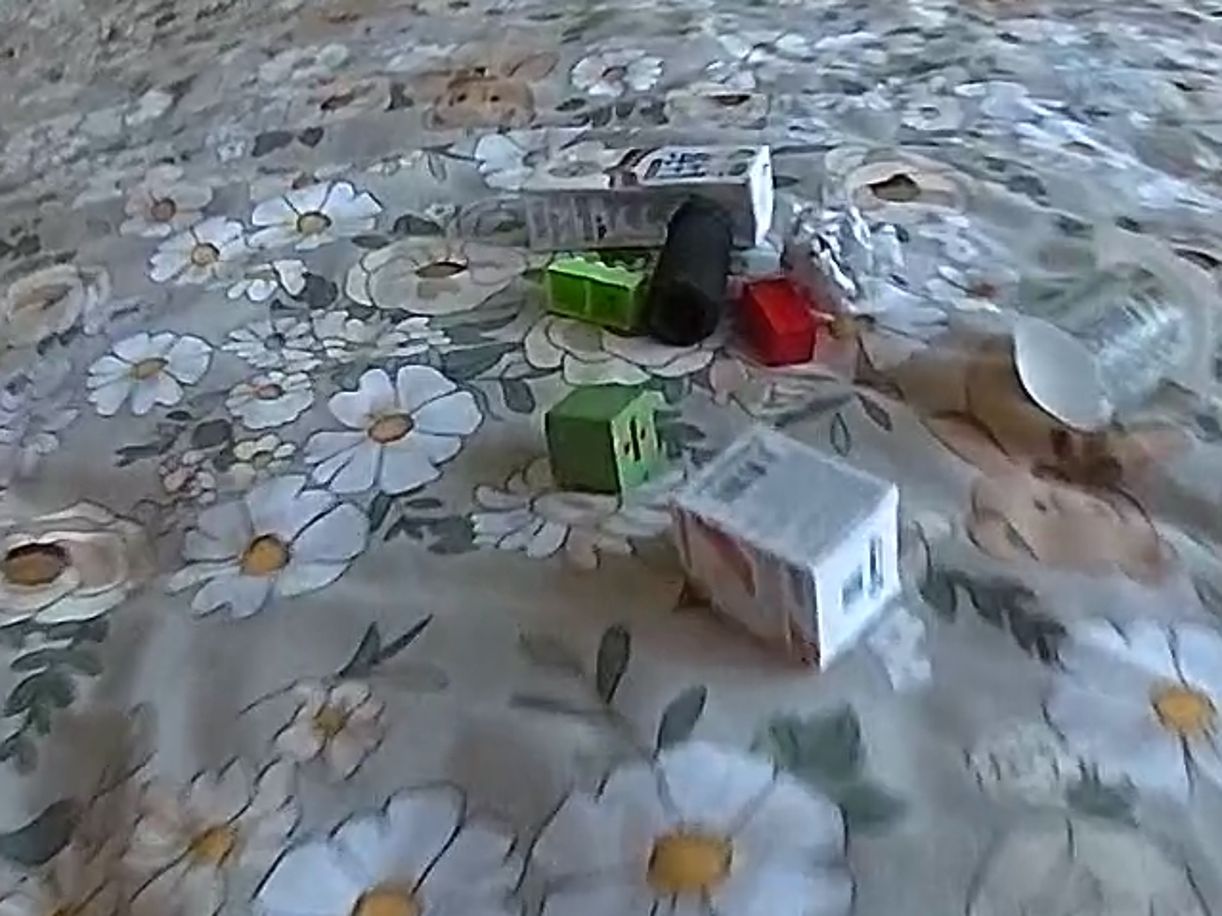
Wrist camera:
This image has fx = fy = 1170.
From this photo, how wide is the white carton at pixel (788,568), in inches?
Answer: Probably around 2.9 inches.
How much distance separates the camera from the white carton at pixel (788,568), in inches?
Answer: Depth: 13.0 inches.
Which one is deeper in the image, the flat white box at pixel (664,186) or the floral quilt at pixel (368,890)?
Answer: The flat white box is more distant.
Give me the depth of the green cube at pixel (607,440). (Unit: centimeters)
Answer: 41.1 centimeters, roughly.
